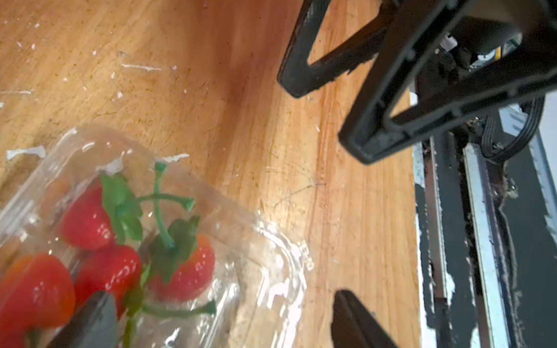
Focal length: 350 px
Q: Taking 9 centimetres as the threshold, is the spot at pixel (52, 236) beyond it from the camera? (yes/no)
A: Yes
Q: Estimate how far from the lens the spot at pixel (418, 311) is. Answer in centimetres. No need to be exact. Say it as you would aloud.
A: Twenty centimetres
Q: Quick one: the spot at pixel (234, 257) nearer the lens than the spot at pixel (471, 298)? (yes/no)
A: Yes
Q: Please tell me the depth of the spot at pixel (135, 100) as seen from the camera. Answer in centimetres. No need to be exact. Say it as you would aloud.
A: Sixteen centimetres
